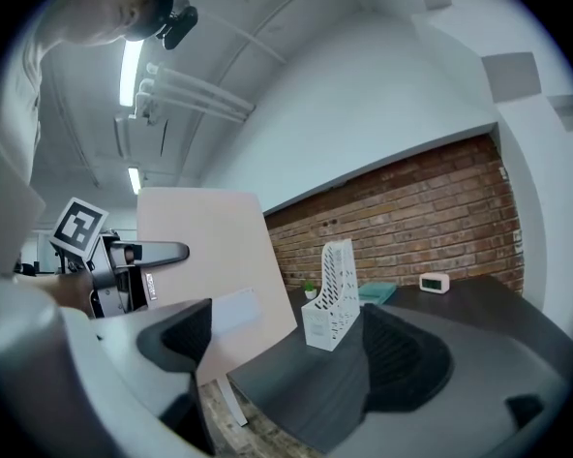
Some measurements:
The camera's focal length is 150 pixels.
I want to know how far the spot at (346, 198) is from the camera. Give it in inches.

It's roughly 35.4 in from the lens.

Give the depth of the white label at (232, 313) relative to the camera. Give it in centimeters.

21.2 cm.

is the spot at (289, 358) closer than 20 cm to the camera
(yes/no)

no

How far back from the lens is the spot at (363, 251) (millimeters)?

It's roughly 815 mm from the lens.

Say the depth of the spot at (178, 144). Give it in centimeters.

Depth: 221.0 cm.

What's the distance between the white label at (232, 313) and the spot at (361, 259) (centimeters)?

Around 81.7 cm.

